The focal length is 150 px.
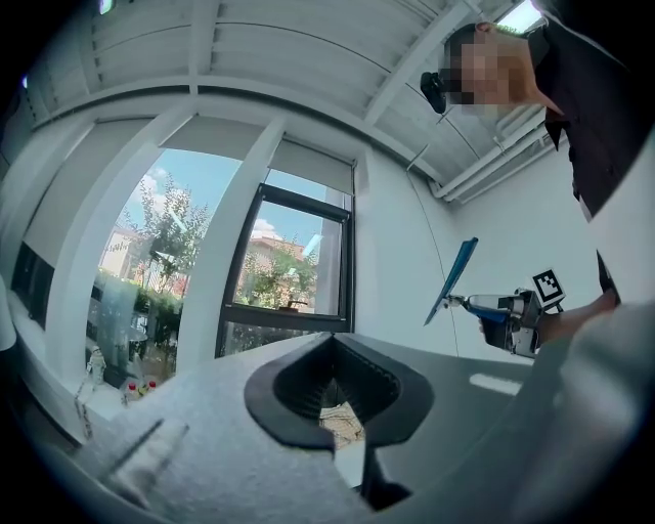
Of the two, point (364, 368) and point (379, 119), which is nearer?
point (364, 368)

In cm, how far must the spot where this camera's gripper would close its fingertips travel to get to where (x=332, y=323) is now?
88.6

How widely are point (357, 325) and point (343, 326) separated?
10.9 cm

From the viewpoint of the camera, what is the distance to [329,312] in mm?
1026

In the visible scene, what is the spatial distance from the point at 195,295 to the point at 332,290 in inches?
32.13

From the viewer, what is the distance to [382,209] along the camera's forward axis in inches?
41.24

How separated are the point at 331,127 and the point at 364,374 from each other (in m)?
1.675

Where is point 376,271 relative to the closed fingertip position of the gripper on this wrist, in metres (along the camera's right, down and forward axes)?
(0.251, 0.019, 0.726)

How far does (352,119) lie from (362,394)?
1.702 metres

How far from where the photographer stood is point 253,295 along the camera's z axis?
0.865 metres

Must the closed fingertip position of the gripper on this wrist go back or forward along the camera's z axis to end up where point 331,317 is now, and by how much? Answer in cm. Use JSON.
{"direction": "forward", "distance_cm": 82.2}

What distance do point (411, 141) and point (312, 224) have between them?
1451 mm

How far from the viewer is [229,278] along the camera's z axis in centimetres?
75.1

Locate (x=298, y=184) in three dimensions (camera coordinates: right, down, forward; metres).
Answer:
(-0.254, -0.602, 1.165)

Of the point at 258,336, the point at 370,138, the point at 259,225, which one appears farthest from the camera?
the point at 370,138

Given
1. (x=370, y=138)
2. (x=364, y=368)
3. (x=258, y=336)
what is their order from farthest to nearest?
1. (x=370, y=138)
2. (x=258, y=336)
3. (x=364, y=368)

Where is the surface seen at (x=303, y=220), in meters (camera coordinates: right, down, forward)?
(-0.207, -0.304, 1.189)

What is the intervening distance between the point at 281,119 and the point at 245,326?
1.569 m

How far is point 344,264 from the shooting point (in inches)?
42.33

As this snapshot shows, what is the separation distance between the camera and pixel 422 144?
4.402ft

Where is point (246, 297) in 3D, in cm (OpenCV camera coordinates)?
(-49.9, 23.1, 84.2)

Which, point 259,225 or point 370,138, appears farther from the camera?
point 370,138

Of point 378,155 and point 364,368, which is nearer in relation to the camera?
point 364,368

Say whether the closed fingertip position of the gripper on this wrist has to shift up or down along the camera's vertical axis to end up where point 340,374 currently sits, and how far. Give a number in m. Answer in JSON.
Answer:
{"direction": "down", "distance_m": 0.026}

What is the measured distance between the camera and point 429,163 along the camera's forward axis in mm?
1501

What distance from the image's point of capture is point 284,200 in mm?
1035

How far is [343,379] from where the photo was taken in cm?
8.8
